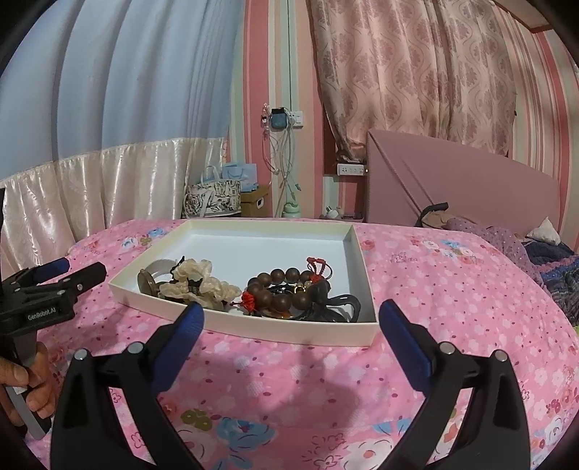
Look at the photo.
For the pink bedspread at pixel column 452, row 289 and the cream scrunchie at pixel column 197, row 284, which is farther from the camera?
the pink bedspread
what depth is the shallow white box at pixel column 253, row 327 at
Roughly is fine.
~19 cm
How far back from the lens is the pink headboard at pixel column 470, row 191? Roughly is fine.
~95 cm
How far does the camera sit from the white strap at pixel column 150, row 280? Roughly is fine.
~23 cm
Depth of point column 358, row 344 from the viewer? Roughly is fine.
~19 cm
How far into the scene is point column 381, row 371, counting from the camera? Roughly is fine.
~16 cm
